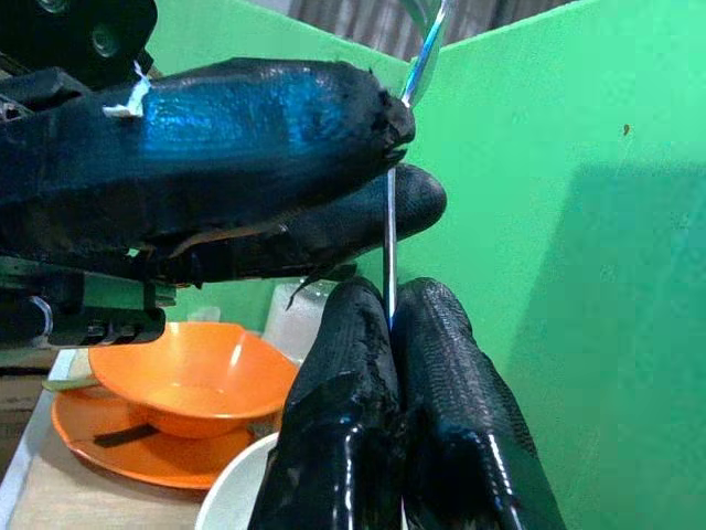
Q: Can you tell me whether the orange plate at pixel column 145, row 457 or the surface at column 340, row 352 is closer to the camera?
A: Going with the surface at column 340, row 352.
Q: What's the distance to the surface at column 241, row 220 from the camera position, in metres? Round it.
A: The depth is 0.06 metres.
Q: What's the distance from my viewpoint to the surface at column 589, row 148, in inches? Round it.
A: Approximately 13 inches.
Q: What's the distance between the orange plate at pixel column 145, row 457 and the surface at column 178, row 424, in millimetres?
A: About 41 millimetres apart.
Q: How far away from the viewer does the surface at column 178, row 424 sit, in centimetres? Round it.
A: I'd say 34 centimetres.
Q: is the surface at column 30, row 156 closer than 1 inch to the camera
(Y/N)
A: N
